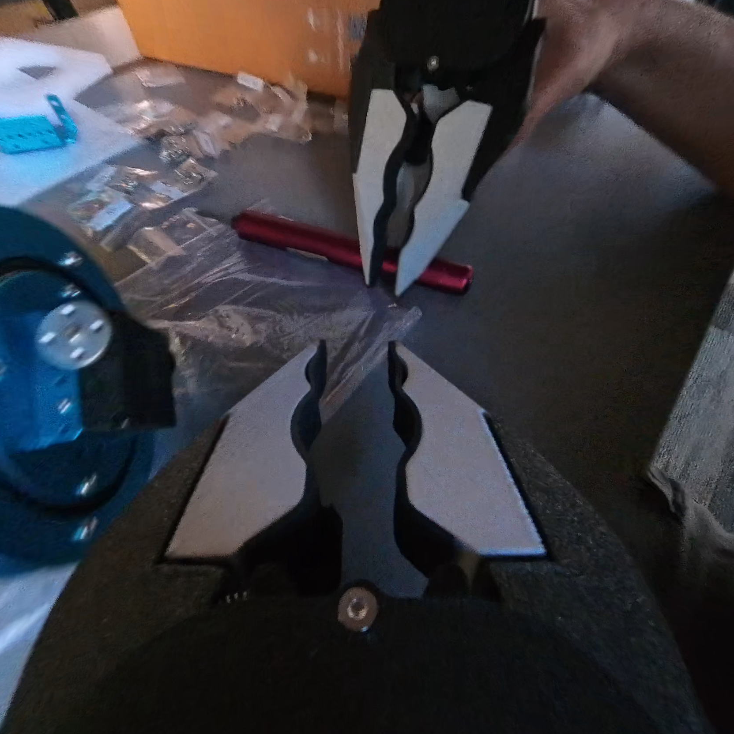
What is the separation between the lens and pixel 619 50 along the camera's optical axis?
0.717 feet

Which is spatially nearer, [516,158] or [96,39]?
[516,158]

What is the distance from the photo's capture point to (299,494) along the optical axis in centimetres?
7.2

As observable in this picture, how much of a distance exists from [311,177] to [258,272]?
114 mm

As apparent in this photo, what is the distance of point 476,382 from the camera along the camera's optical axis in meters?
0.206

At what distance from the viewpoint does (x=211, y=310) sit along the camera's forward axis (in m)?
0.224

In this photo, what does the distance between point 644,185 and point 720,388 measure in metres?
1.154

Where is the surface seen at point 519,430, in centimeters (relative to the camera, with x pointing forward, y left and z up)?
(19.1, -8.1, -3.5)

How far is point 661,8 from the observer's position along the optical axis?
21.2cm

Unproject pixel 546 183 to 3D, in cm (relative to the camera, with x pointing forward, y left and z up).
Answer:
(30.9, -15.1, 15.5)

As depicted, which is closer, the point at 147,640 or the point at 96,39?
the point at 147,640

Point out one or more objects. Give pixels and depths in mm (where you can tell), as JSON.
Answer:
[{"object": "blue wheel", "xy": [31, 391], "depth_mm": 105}, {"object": "orange cardboard box", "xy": [237, 15], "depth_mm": 342}, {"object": "clear plastic bag", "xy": [260, 304]}, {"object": "dark table", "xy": [558, 322], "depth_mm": 231}, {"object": "screwdriver", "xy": [306, 235], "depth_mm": 243}]

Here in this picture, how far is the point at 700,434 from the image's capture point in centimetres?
100.7

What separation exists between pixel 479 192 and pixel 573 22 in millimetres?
113

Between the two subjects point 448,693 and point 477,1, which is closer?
point 448,693

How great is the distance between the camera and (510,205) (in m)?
0.291

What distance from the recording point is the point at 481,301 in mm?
238

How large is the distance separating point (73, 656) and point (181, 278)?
22.9 centimetres
